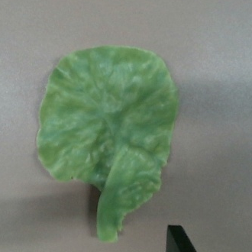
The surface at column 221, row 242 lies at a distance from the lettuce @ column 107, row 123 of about 138 millimetres.
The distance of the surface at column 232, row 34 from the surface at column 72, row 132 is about 146 millimetres.
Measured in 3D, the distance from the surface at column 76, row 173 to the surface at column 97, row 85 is 70 millimetres.
